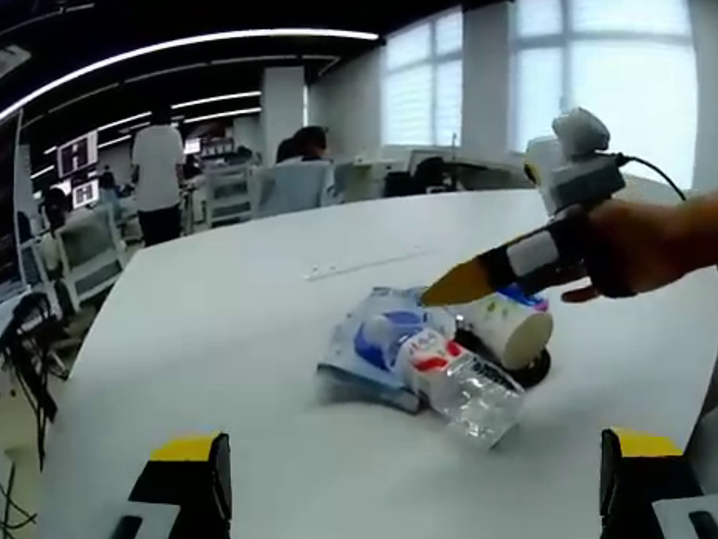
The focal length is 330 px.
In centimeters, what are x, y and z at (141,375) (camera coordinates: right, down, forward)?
(-29.0, 12.7, 34.3)

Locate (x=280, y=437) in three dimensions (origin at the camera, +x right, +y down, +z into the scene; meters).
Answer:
(-0.074, 0.147, 0.260)

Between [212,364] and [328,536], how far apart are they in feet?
0.845

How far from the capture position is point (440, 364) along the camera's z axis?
0.259 m

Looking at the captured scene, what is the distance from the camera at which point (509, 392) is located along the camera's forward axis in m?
0.238

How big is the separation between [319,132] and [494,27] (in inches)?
82.18

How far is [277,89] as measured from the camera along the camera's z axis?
200.67 inches

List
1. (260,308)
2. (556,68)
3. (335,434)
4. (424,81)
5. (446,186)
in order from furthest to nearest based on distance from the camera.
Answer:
(424,81), (446,186), (556,68), (260,308), (335,434)

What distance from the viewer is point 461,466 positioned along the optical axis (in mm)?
216

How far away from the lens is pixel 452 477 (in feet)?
0.681

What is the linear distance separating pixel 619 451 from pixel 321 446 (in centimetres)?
23.7

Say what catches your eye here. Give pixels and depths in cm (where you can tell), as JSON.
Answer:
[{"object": "white table", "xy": [265, 426], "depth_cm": 27.2}, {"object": "thin strip", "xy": [373, 267], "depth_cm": 61.8}, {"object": "blue-and-white plastic packet", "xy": [378, 339], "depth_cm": 33.9}, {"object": "clear plastic bottle", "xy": [463, 386]}, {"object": "black cable ring", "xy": [533, 370]}, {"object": "white paper cup", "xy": [509, 329], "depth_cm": 28.1}]

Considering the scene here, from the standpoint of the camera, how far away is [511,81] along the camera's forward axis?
7.930ft

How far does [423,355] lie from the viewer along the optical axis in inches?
10.72

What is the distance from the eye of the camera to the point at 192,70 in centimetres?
423.2

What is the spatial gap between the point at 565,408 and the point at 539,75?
293.1cm

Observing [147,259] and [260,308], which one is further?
[147,259]

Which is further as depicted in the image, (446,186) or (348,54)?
(348,54)
